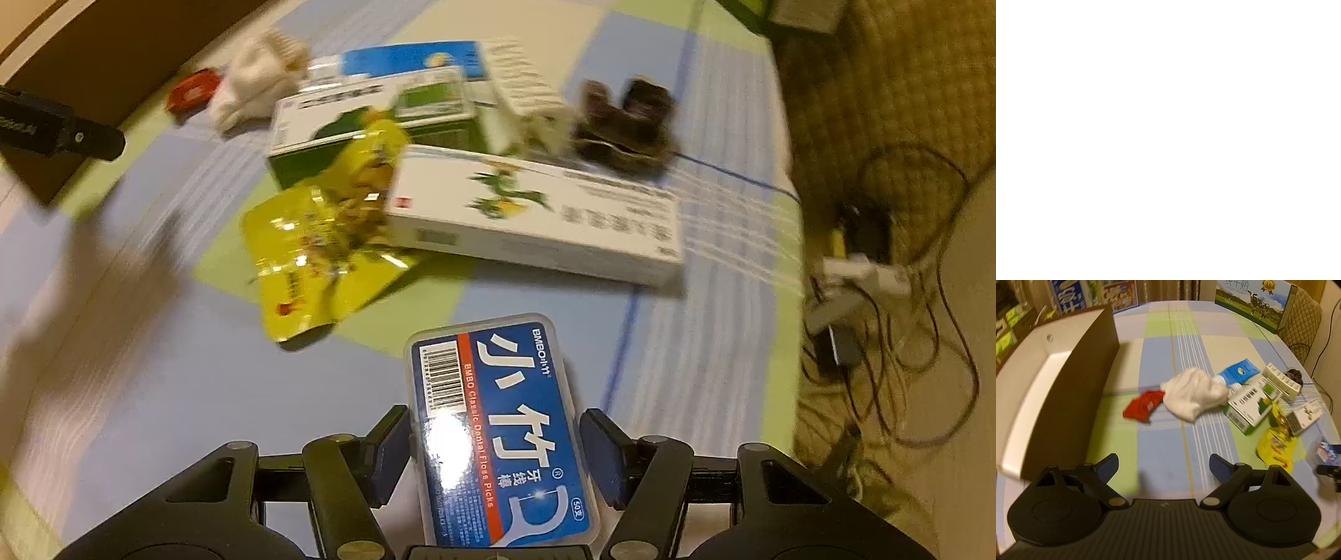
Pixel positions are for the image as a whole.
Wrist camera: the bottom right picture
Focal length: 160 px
depth check: the counter at 1163,452 vs the spot at pixel 1253,301, which is farther Answer: the spot at pixel 1253,301
Depth reading at the spot at pixel 1290,430? Answer: 20.5 centimetres
Which object lies further away from the lens, the spot at pixel 1112,337 or the spot at pixel 1187,458? Answer: the spot at pixel 1112,337
